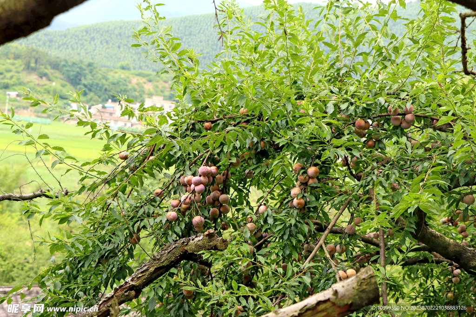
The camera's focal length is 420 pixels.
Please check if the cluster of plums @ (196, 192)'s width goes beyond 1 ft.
No
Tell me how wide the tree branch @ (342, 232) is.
0.1 ft
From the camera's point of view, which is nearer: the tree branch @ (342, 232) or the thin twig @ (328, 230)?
The thin twig
